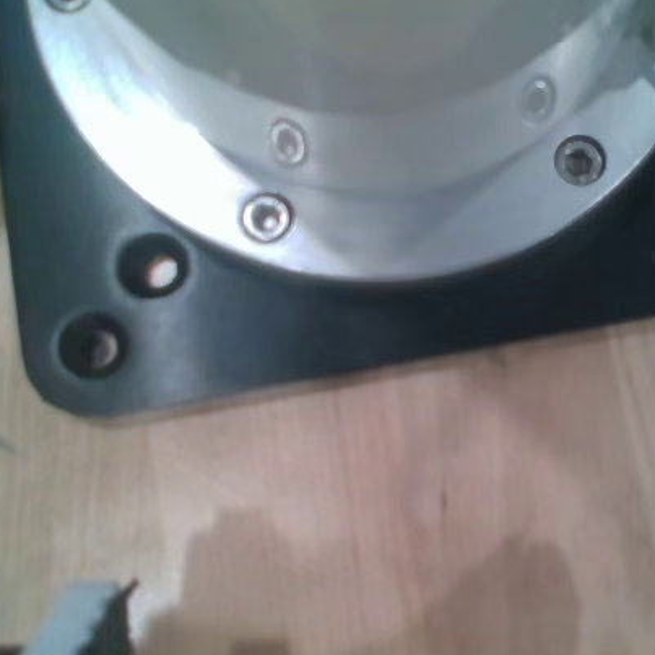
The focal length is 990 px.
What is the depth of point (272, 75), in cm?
13.4
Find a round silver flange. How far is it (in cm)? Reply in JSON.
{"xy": [376, 215], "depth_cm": 16.8}
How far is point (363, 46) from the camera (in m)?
0.12
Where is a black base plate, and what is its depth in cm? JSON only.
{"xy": [242, 327], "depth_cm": 17.6}
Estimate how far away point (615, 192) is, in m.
0.17
